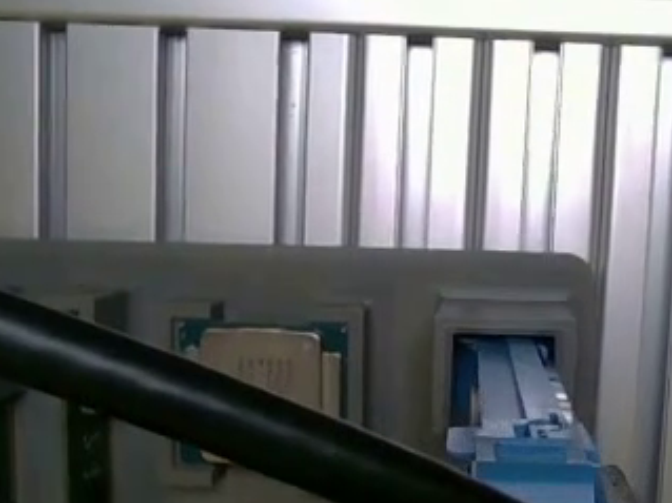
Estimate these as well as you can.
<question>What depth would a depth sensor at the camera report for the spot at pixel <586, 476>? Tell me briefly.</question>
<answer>Looks like 119 millimetres.</answer>
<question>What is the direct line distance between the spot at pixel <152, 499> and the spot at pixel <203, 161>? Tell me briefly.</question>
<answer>roughly 113 millimetres</answer>
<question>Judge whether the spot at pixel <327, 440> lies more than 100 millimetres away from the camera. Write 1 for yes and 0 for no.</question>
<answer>0</answer>
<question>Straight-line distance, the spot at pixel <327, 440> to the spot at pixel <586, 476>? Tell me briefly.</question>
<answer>I'd say 57 millimetres.</answer>
